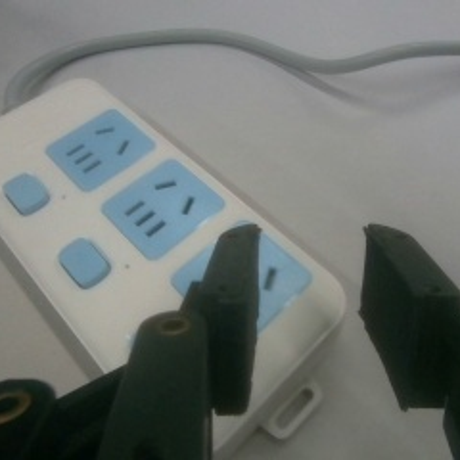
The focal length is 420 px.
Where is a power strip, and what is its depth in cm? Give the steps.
Location: (108, 211)
Opposite edges: (73, 350), (214, 178)
Size in pixels = √((214 − 73)² + (350 − 178)²) = 222 px
Physical size ≈ 8.3 cm
Depth = focal length × physical size / size in pixels = 420 × 8.3 / 222 = 15.7 cm
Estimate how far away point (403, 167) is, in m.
0.20
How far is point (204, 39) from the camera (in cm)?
25.1
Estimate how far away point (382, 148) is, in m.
0.20
